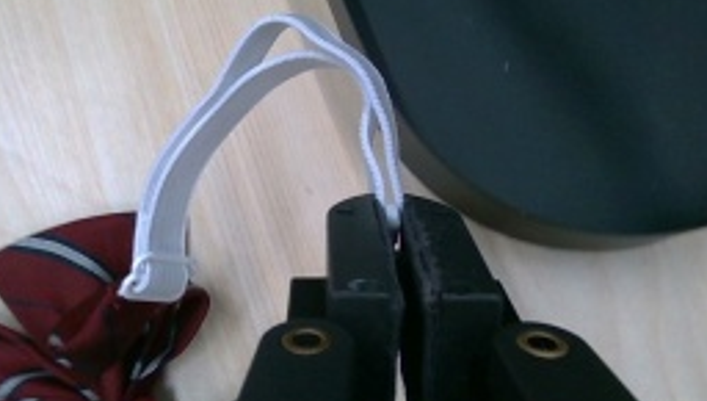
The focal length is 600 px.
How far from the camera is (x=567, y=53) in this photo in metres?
0.209

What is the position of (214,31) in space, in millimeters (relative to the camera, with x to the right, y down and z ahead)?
(-49, -59, 209)

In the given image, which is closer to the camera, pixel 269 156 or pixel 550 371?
pixel 550 371

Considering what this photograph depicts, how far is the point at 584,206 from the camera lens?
19.7 centimetres

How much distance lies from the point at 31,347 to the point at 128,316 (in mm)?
31

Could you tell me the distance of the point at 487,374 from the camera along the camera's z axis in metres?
0.071

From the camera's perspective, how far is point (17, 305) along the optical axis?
0.172 m

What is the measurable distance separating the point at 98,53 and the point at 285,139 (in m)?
0.073

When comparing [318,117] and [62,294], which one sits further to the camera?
[318,117]

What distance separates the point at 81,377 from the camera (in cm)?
17.2

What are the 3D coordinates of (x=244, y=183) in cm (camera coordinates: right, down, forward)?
(-3.6, -0.5, 19.6)

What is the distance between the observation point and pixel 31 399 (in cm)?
16.8

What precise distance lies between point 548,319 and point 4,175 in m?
0.182

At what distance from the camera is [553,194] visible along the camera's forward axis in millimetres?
197

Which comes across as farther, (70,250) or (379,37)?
(379,37)

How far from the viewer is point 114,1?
210 millimetres

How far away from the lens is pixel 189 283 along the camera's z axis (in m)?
0.187

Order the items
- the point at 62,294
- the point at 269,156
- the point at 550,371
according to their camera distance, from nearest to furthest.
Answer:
1. the point at 550,371
2. the point at 62,294
3. the point at 269,156

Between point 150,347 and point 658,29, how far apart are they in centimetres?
20.0

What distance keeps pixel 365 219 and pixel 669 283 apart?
13.7 centimetres

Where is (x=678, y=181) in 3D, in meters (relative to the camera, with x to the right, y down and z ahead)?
(0.106, -0.006, 0.201)

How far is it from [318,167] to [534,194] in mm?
71

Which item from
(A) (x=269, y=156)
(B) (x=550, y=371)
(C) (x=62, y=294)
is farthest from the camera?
(A) (x=269, y=156)
